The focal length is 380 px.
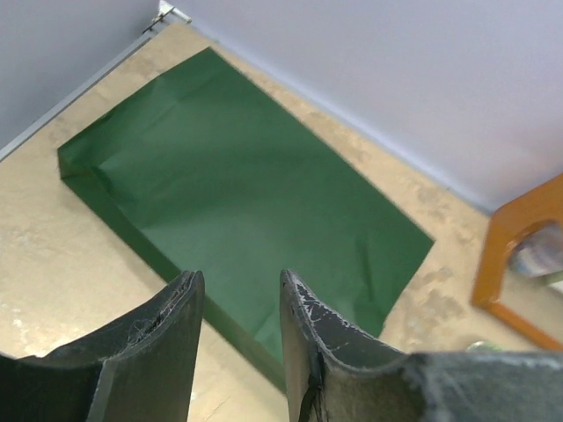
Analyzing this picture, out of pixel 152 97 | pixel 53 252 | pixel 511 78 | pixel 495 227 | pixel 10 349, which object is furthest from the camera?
pixel 495 227

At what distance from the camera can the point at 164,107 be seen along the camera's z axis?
43.4 cm

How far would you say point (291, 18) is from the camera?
0.552m

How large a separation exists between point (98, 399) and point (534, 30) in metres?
0.541

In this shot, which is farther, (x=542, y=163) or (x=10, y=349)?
(x=542, y=163)

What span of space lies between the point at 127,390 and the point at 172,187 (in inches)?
13.99

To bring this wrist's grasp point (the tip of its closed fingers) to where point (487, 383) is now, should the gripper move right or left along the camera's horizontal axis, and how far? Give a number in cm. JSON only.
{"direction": "right", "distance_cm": 3.3}

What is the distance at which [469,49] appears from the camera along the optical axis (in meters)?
0.480

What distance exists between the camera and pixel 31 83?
1.488 ft

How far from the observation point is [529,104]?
497mm

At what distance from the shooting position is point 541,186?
1.849 feet

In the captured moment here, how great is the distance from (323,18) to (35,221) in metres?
0.452

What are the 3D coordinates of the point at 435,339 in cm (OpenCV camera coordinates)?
(19.9, 16.7, 49.9)

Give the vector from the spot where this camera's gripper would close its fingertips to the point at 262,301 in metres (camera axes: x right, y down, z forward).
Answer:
(-0.003, 0.061, 0.215)

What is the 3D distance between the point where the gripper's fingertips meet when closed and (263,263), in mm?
235

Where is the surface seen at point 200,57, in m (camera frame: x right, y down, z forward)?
(-0.104, -0.194, 0.474)

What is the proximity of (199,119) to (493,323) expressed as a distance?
1.584 ft

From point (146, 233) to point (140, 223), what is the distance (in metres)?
0.012

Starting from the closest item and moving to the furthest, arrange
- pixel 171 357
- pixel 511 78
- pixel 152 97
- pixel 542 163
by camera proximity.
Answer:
1. pixel 171 357
2. pixel 152 97
3. pixel 511 78
4. pixel 542 163

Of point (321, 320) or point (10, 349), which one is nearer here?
point (321, 320)

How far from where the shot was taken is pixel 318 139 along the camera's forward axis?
474 mm

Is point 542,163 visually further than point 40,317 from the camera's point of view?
Yes

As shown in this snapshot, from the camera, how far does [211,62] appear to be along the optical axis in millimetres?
477

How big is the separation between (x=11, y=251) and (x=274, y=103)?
0.343m

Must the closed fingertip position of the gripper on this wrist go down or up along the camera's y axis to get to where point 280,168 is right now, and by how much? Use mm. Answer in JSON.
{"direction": "up", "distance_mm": 75}

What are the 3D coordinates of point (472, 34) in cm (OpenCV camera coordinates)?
(22.8, -21.1, 46.6)

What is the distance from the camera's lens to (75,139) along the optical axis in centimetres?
37.4
